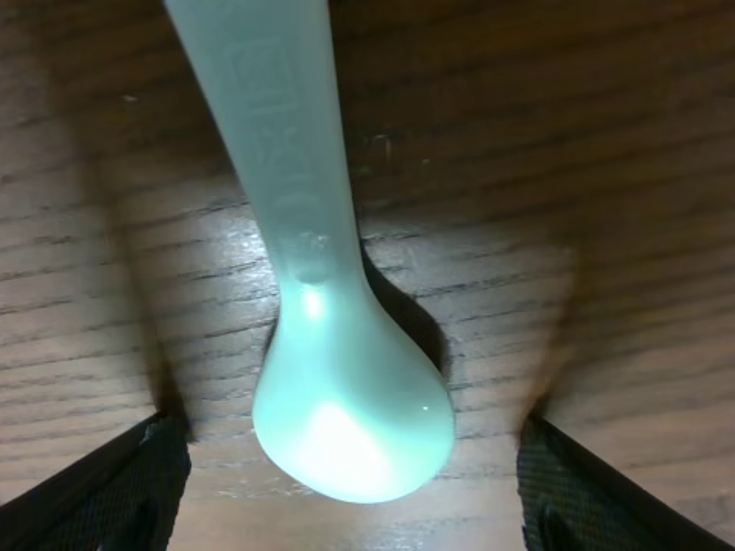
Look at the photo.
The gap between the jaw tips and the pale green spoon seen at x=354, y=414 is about 22 millimeters.
